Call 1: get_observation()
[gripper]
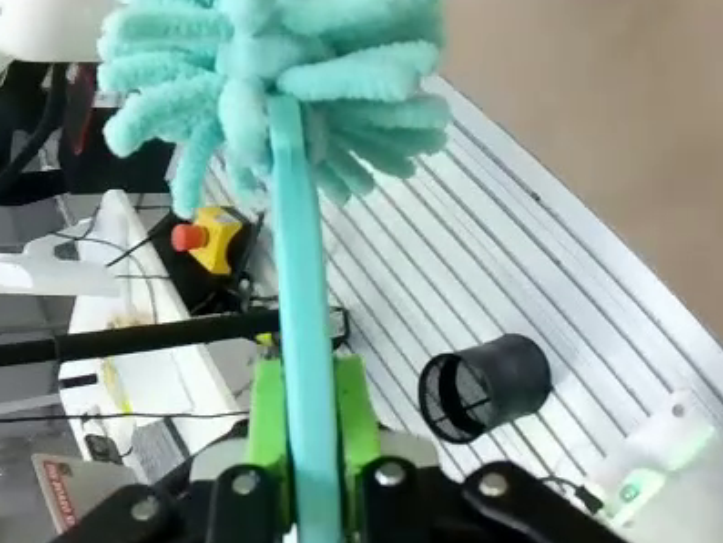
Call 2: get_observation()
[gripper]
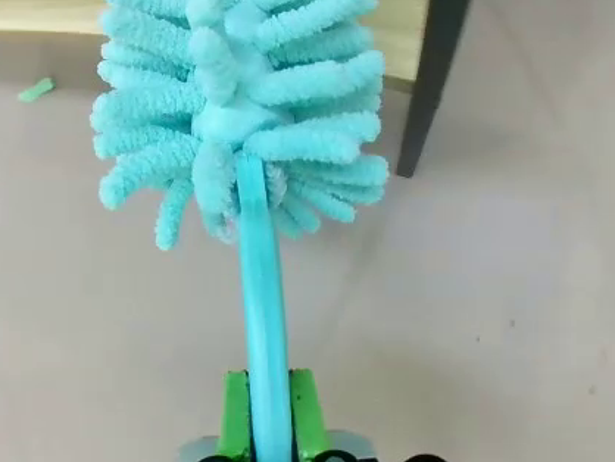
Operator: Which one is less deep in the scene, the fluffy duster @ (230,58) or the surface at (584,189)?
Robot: fluffy duster @ (230,58)
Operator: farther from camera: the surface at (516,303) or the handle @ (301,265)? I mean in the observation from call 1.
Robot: surface at (516,303)
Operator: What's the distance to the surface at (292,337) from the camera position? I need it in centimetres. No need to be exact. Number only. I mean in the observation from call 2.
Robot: 35
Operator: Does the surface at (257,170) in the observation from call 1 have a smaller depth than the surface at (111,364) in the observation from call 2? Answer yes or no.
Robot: Yes.
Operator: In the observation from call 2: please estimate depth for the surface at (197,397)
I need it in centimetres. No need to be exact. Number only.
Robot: 36
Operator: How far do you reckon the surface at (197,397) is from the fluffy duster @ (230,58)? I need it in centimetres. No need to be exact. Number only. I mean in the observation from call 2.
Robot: 29
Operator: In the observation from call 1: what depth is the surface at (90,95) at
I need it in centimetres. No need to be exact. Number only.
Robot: 194
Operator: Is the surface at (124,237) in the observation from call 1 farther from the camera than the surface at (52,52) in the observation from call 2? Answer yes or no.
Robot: Yes.
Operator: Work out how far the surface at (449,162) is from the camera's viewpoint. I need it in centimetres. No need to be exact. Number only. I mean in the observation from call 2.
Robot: 35
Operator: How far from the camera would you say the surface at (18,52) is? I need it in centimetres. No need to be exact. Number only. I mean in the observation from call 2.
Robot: 40
